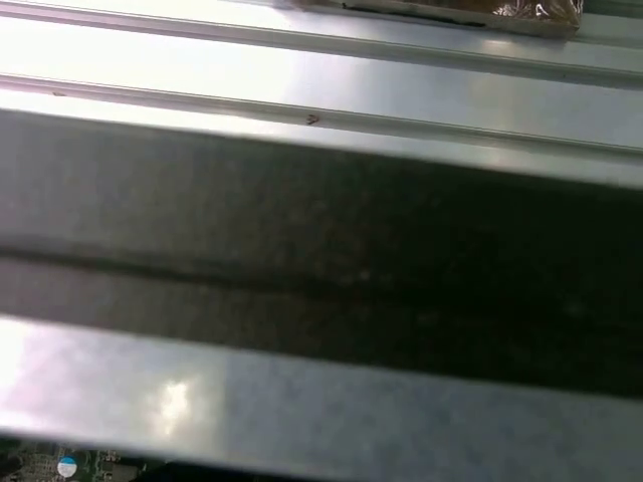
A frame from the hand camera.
<question>For this image, is pixel (30,451) less than 80 mm away from the camera? Return a boolean.</question>
<answer>false</answer>
<question>If you stretched a string from pixel (401,115) straight to pixel (30,451), how long would it be? Give it in mm.</question>
<answer>~224 mm</answer>
<question>Please tell me the depth of pixel (401,115) as seen from the camera. Give it in mm.</question>
<answer>~199 mm</answer>
<question>Estimate the distance between the camera and pixel (132,46). Give it in mm.</question>
<answer>~204 mm</answer>
<question>distance from camera to pixel (291,78)? Give it in mm.</question>
<answer>~202 mm</answer>
<question>Let me know the depth of pixel (552,132). Give it in mm.</question>
<answer>~196 mm</answer>
<question>For this image, determine the depth of pixel (460,123). Give it in mm.</question>
<answer>~198 mm</answer>
